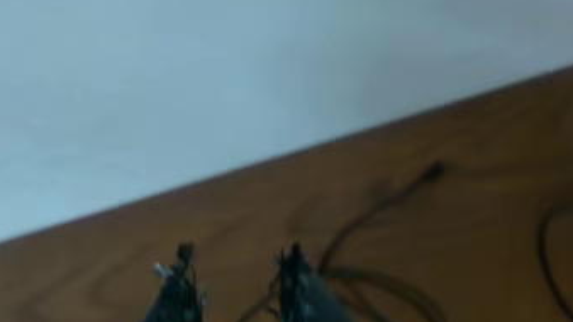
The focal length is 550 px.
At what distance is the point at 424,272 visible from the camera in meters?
0.55

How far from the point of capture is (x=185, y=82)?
515 millimetres

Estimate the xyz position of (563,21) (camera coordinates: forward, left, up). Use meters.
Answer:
(0.547, -0.262, 0.135)

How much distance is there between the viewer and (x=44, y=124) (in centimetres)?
52.9

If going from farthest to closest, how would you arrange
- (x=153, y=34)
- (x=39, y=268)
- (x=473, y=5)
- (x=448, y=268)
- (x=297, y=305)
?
(x=39, y=268), (x=448, y=268), (x=473, y=5), (x=153, y=34), (x=297, y=305)

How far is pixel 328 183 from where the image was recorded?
0.62m

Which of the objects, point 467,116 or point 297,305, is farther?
point 467,116

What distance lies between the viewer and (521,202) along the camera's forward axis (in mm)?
566

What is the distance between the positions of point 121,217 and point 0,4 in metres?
0.32

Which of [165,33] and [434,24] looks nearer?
[165,33]

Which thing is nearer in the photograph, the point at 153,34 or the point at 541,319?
the point at 153,34

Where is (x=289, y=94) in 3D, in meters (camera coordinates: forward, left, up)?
(0.554, -0.001, 0.068)

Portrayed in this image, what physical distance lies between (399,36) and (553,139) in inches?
8.01

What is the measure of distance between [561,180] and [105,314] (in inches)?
19.29

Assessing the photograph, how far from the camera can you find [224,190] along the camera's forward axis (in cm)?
65.2

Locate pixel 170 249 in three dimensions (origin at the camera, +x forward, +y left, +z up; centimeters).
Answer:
(62.6, 13.4, -10.1)

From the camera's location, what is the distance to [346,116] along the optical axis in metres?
0.60

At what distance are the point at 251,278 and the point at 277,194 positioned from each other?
0.10 m

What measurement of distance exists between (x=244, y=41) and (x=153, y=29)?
8.3 centimetres

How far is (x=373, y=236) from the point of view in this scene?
1.904 ft

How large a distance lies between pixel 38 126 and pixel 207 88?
17.7cm

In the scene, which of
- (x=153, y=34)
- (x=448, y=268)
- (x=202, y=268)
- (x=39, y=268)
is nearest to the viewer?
(x=153, y=34)

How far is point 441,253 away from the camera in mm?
557
